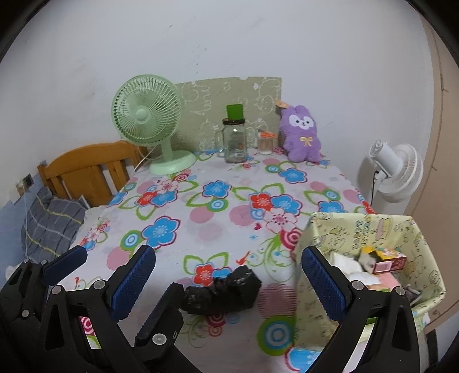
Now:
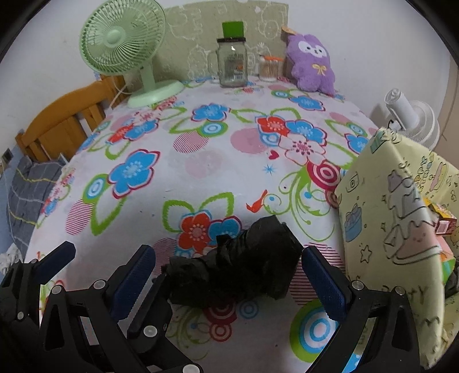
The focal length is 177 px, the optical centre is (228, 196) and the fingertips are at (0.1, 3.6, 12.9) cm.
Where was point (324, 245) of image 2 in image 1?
[284, 284]
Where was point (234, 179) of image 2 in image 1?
[229, 243]
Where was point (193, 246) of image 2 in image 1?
[202, 282]
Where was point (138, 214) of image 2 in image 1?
[167, 262]
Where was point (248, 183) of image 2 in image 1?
[238, 246]
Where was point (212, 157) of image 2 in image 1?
[216, 227]
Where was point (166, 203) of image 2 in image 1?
[185, 257]
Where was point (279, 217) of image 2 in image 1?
[255, 267]
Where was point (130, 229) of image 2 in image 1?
[161, 271]
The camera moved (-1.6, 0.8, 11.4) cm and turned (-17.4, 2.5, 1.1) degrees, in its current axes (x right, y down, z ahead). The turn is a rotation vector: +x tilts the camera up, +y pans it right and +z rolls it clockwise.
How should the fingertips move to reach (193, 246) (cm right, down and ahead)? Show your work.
Match in image 1: (202, 282)
Lens distortion: too large to triangulate
Estimated depth ≈ 15.1 cm
Right of the camera = (x − centre x) × depth / focal length = (193 − 228) × 15.1 / 177 = -3.0 cm
Down from the camera = (y − centre y) × depth / focal length = (246 − 196) × 15.1 / 177 = 4.3 cm
Offset = (right, down, depth) − fingertips = (-3.0, 4.3, 15.1) − (0.1, 3.6, 12.9) = (-3.1, 0.7, 2.2) cm
If I closed now, would that point be between the fingertips? no
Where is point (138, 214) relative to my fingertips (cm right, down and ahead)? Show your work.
Match in image 1: (167, 262)
Lens distortion: large, but it mostly cancels out here
With the camera's turn undone = (167, 262) rotated by (17.4, -2.5, -1.1) degrees = (163, 207)
Disparity in x = 163 − 138 = 25 px
Pixels from centre = 163 − 228 = -65 px
Depth = (focal length × move right − pixels from centre × move ahead) / disparity = (177 × (-1.6) − (-65) × 11.4) / 25 = (-283.2 − (-741)) / 25 = 457.8 / 25 = 18.3 cm
Right of the camera ≈ -10.2 cm
Down from the camera ≈ 2.0 cm
Offset = (right, down, depth) − fingertips = (-10.2, 2.0, 18.3) − (0.1, 3.6, 12.9) = (-10.3, -1.6, 5.4) cm
If I closed now, would that point be between the fingertips? no
